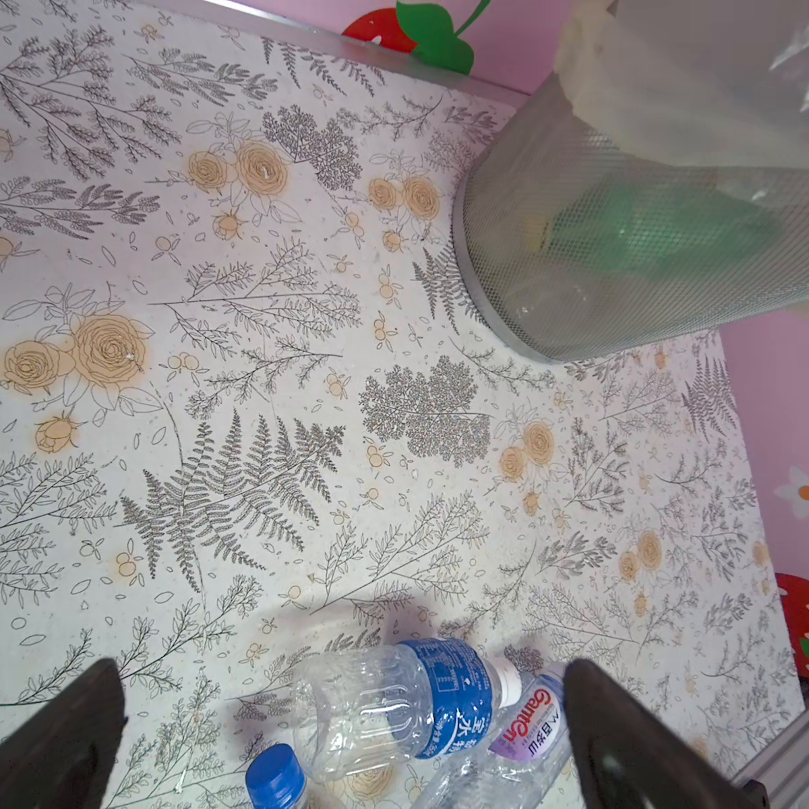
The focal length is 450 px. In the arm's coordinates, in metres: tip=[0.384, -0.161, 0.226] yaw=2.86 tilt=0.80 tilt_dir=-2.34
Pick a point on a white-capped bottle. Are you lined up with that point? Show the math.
White-capped bottle: pixel (408, 700)
Where the gripper would land if lowered straight down: (204, 576)
Gap right in the image ≈ 0.114 m
Gap up in the image ≈ -0.065 m
Image right, in the arm's axes = (cos(yaw), sin(yaw)) = (cos(2.86), sin(2.86)) = (-0.961, 0.278)
Image up, in the arm's axes = (-sin(yaw), cos(yaw)) = (-0.278, -0.961)
Move = gap right × image right + gap up × image up = 0.114 × (-0.961, 0.278) + (-0.065) × (-0.278, -0.961) = (-0.091, 0.094) m
Goal = tip + move = (0.384, -0.161) + (-0.091, 0.094) = (0.293, -0.067) m
Length of the move = √((-0.091)² + 0.094²) = 0.131 m
Lined up (within 0.02 m)? 0.131 ≥ 0.02, so no
